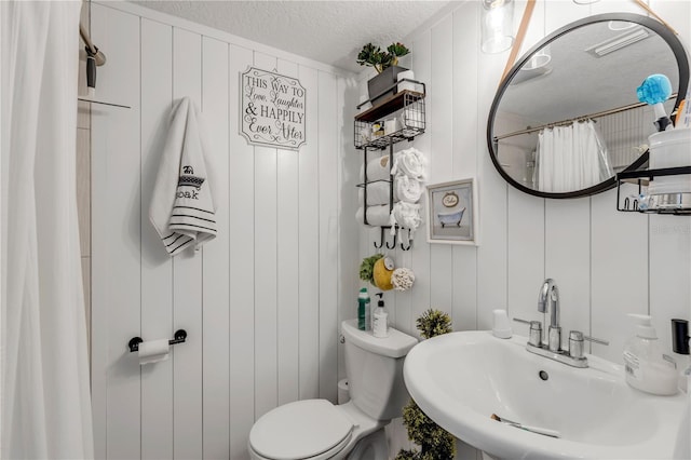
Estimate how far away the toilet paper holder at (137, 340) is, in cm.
138.4
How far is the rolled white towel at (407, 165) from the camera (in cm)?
142.7
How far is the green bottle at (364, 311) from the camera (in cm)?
161.3
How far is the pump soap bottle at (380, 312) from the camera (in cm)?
149.2
